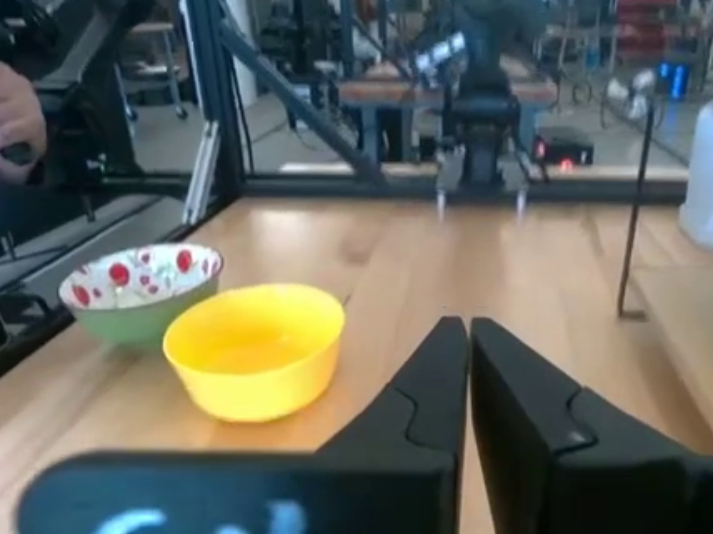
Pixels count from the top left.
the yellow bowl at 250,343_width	10.9 centimetres
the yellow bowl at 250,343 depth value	41.4 centimetres
